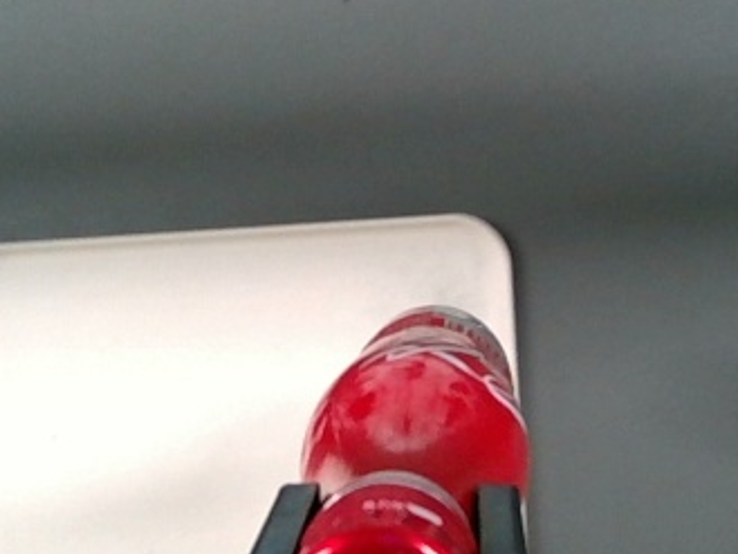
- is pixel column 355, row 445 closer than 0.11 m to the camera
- No.
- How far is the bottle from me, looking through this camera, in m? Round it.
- The image puts the bottle at a depth of 0.17 m.
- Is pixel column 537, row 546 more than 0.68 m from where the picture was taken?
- No.
